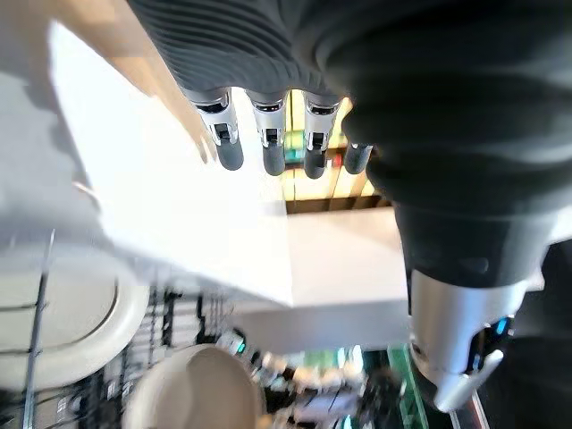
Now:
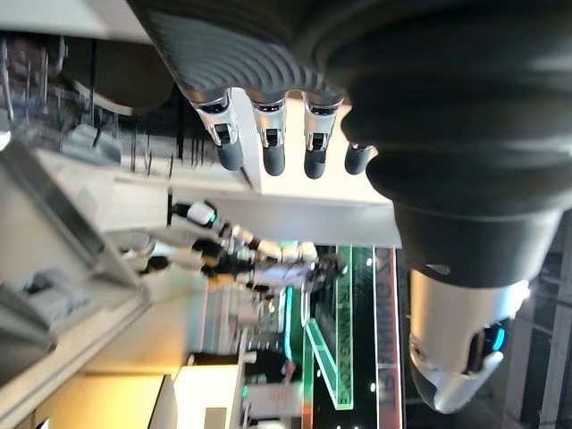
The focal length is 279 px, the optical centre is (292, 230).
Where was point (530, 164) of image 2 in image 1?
on the gripper
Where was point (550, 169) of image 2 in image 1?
on the gripper
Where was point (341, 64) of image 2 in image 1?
on the gripper
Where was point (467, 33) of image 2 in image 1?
on the gripper
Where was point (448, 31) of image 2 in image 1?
on the gripper
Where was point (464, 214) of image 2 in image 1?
on the gripper
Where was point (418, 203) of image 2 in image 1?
on the gripper
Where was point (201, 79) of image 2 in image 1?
on the gripper
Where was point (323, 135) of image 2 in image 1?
on the gripper
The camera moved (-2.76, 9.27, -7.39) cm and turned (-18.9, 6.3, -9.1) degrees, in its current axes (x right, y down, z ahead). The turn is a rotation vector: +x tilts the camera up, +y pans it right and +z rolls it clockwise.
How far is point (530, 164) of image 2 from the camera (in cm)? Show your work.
In image 1: it moves with the camera, so can't triangulate
Depth by eye ≈ 6.4 cm
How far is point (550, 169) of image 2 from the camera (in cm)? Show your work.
In image 1: it moves with the camera, so can't triangulate
Depth by eye ≈ 6.5 cm
